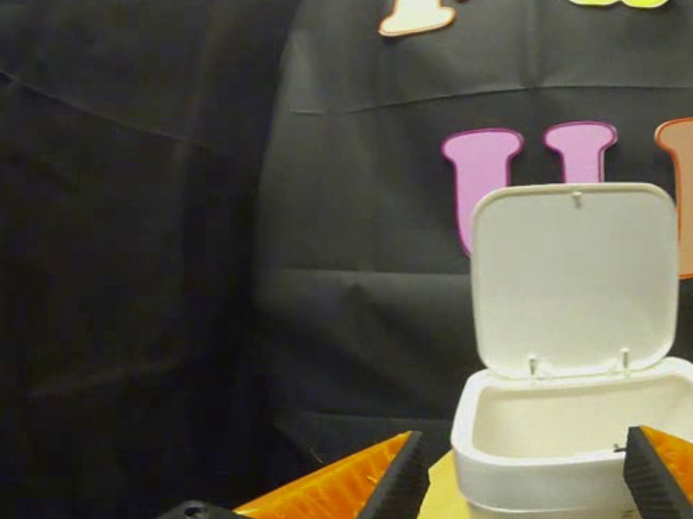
<question>camera to point 389,183 distance pls
Use millimeters. A rough figure will do. Return JSON.</question>
<answer>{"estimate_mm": 882}</answer>
<question>How far back from the lens is point 664,505? Use millimeters. A rough figure will do. Return JSON.</question>
<answer>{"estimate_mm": 78}</answer>
<question>Please report the distance between the lens and point 450,179. Use millimeters. A rough figure will do. Return JSON.</question>
<answer>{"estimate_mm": 814}</answer>
<question>Could you check if point 468,123 is closer to the camera than 340 millimeters? Return JSON.</question>
<answer>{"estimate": false}</answer>
<question>Which one is deeper in the image, point 611,91 or point 604,483? Return JSON.</question>
<answer>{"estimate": "point 611,91"}</answer>
